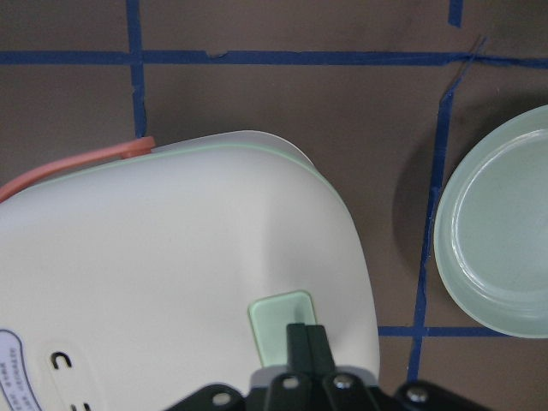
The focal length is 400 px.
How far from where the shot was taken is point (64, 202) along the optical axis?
15.8 centimetres

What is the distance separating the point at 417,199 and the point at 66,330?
10.81 inches

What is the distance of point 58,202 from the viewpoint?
0.518ft

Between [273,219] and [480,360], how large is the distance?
327mm

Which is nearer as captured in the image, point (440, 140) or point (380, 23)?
point (380, 23)

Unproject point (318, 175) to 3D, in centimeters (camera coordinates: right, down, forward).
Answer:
(1.7, -1.2, 17.3)

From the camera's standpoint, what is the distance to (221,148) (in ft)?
0.543

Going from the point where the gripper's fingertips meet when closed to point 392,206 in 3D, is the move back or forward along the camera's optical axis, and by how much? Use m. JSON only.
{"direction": "forward", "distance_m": 0.178}

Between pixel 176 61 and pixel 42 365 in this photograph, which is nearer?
pixel 42 365

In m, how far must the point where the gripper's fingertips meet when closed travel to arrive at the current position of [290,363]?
0.032

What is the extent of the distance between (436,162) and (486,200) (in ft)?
0.171

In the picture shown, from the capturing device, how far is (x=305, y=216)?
15.8cm

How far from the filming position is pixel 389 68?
0.309 metres

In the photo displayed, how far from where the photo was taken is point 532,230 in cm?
33.5

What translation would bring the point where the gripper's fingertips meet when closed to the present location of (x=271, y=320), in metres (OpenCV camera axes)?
(-0.014, -0.013, -0.001)

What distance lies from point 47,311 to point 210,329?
2.61 inches

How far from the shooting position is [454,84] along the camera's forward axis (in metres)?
0.312

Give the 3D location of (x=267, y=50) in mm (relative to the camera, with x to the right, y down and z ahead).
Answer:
(-9, -118, 306)

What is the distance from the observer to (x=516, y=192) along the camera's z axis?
32.5cm

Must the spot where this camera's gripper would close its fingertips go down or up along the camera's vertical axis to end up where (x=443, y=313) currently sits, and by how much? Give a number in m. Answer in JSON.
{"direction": "down", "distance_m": 0.042}

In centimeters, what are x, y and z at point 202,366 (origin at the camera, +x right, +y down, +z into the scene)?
(-3.2, 6.9, 16.6)

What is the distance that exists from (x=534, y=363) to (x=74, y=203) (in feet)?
1.385

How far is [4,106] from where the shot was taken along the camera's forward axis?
0.319 m

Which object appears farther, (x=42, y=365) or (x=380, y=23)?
(x=380, y=23)

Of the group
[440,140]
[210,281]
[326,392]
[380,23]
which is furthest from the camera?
[440,140]

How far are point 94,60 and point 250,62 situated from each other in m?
0.122

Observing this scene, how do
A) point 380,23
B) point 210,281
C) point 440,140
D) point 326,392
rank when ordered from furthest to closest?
1. point 440,140
2. point 380,23
3. point 210,281
4. point 326,392
